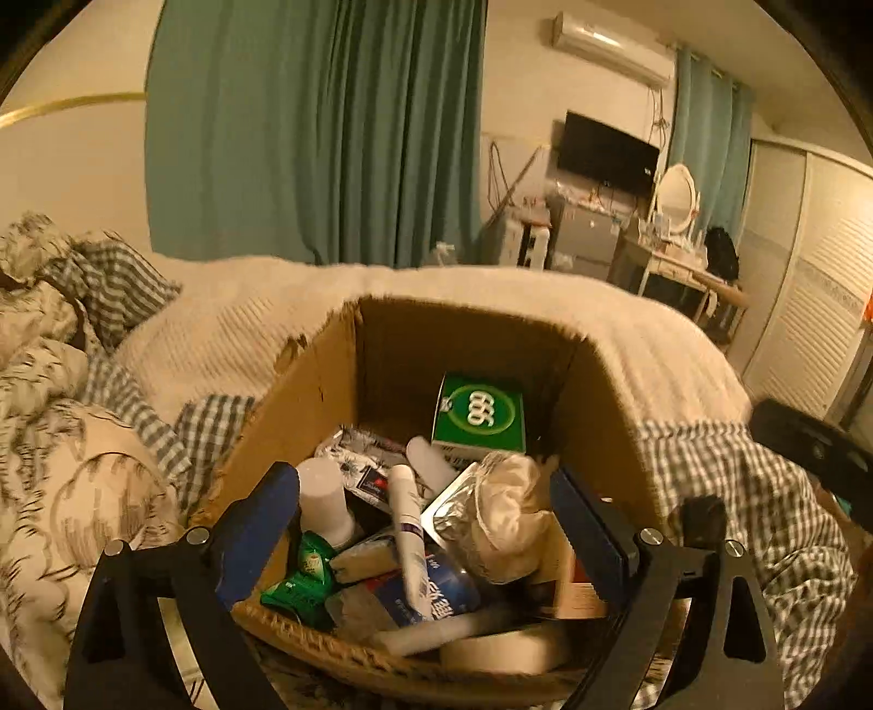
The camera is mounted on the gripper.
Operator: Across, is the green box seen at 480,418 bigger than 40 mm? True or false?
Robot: True
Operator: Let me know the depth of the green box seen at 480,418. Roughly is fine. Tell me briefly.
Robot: It's about 275 mm away.
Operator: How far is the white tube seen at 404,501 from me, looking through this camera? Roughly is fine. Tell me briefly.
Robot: 208 mm or so.
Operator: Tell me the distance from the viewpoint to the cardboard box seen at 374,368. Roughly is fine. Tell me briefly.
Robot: 331 mm from the camera.
